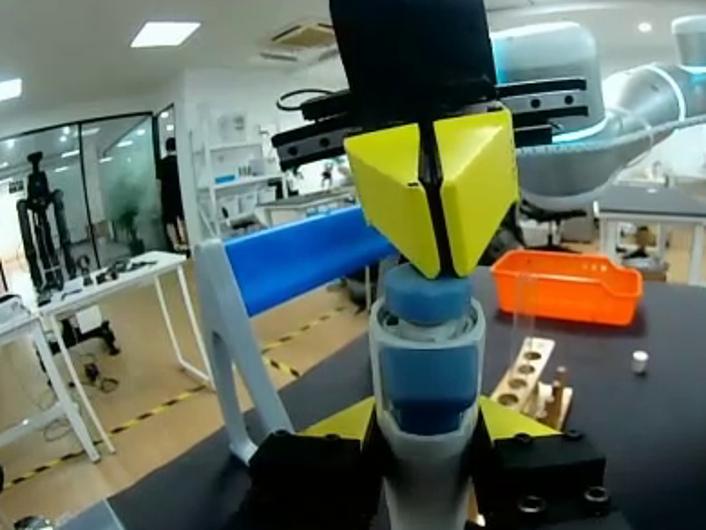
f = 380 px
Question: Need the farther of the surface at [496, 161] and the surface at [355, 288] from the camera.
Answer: the surface at [355, 288]

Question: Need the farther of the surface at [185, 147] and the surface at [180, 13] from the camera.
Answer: the surface at [185, 147]

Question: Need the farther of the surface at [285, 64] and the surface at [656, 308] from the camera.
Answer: the surface at [285, 64]

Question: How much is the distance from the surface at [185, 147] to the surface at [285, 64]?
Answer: approximately 1.80 m

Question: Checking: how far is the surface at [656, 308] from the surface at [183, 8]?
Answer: approximately 3.77 m

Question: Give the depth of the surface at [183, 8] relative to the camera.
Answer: approximately 2.60 m

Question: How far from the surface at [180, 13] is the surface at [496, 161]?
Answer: approximately 3.83 m

